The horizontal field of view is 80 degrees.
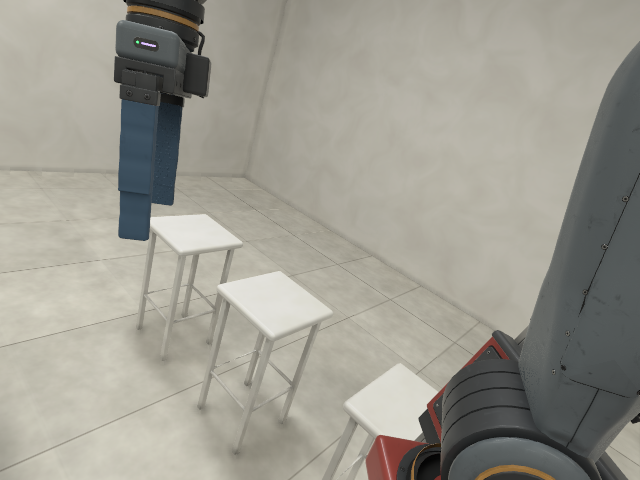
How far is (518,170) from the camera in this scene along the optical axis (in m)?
3.001

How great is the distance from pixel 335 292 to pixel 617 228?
109.41 inches

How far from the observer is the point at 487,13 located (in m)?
3.031

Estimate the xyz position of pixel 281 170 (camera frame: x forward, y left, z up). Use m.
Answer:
(4.675, 0.475, 0.857)

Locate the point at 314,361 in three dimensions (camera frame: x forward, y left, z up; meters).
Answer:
(2.182, 0.032, -0.699)

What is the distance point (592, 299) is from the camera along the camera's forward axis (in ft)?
0.875

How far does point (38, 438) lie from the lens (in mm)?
1359

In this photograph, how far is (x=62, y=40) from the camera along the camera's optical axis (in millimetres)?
3065

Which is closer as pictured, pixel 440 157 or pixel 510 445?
pixel 510 445

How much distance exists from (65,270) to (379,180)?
2.736m

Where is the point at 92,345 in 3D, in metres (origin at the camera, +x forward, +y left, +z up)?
(1.807, 1.084, -0.503)

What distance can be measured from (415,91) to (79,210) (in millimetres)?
3017

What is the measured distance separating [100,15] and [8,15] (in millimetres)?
638

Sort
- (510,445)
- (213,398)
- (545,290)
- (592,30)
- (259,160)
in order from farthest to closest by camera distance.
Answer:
(259,160), (592,30), (213,398), (545,290), (510,445)

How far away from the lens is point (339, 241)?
4.041 meters

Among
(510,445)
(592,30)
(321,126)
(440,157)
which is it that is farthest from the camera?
(321,126)

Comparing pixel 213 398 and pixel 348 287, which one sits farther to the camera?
pixel 348 287

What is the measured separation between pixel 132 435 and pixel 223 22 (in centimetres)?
391.0

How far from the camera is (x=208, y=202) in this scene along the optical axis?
12.860 feet

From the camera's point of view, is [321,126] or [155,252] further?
[321,126]

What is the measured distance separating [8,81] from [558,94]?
4174 millimetres

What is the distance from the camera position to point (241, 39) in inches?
164.28

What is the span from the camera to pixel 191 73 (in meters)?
0.360
